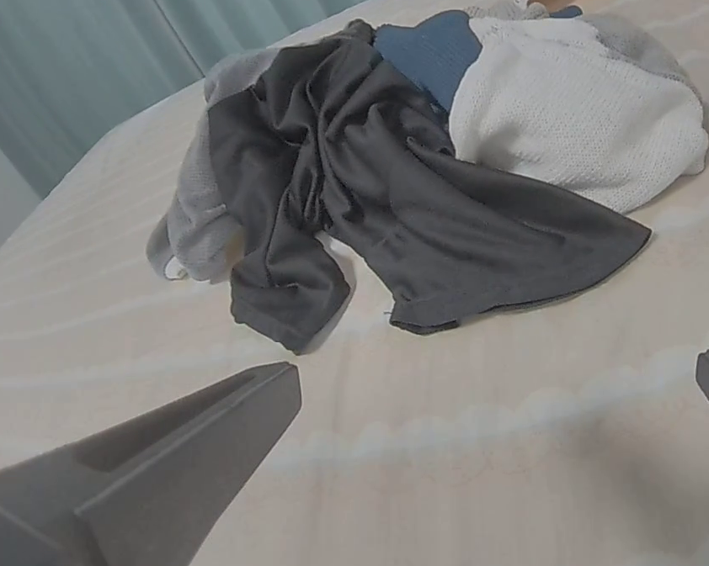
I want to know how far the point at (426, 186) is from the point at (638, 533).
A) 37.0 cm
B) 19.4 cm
B) 19.4 cm
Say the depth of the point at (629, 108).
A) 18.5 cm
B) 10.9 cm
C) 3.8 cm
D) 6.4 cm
A) 18.5 cm
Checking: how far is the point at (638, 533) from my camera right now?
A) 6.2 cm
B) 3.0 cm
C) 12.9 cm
C) 12.9 cm
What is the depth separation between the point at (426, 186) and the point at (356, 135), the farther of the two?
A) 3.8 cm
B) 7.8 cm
A) 3.8 cm
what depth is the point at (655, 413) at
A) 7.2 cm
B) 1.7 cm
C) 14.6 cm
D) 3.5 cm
C) 14.6 cm
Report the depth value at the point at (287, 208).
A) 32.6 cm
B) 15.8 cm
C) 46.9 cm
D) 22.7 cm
A) 32.6 cm
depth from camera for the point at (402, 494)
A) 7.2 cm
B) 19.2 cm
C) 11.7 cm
B) 19.2 cm
